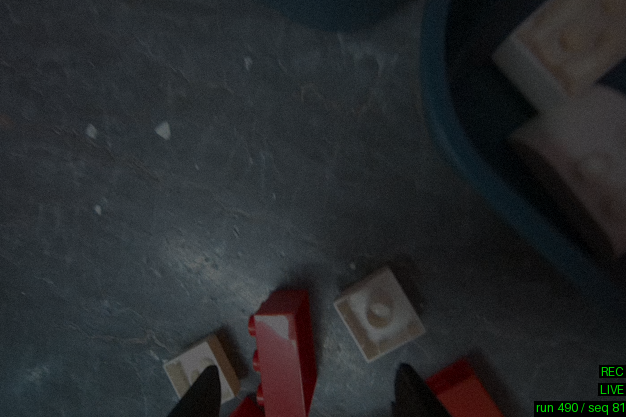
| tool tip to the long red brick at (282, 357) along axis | 3.2cm. |
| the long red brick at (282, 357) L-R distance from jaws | 0.8cm to the left. |
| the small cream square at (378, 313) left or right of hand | Right. |
